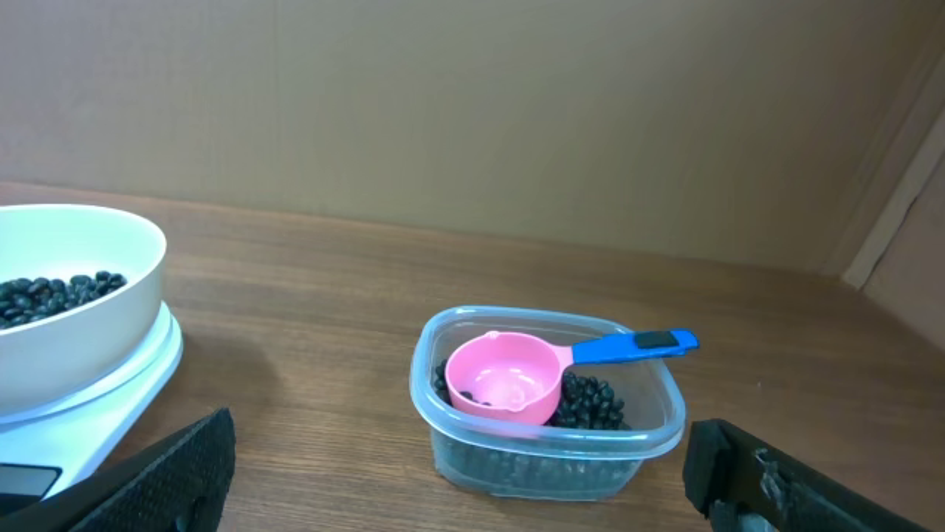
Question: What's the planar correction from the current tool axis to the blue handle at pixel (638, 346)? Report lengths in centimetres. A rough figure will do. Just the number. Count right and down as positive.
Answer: 11, 10

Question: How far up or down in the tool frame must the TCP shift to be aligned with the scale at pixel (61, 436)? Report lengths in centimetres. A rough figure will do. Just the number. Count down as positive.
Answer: 12

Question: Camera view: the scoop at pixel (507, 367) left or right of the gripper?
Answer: right

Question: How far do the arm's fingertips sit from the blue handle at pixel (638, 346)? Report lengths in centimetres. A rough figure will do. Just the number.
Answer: 23

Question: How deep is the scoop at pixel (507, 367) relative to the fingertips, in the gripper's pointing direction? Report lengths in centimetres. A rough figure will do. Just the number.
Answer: 20

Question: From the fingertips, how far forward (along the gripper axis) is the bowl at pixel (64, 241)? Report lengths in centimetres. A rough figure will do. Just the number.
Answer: 24

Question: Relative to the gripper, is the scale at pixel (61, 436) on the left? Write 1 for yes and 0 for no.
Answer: 1

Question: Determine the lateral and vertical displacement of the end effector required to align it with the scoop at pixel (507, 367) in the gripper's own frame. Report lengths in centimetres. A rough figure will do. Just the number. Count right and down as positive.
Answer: 3, 13

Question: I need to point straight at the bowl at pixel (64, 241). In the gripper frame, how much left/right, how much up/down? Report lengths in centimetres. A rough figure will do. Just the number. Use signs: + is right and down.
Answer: -29, 6

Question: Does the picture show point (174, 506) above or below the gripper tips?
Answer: below

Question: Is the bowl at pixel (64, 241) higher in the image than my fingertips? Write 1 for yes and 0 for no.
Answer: 1

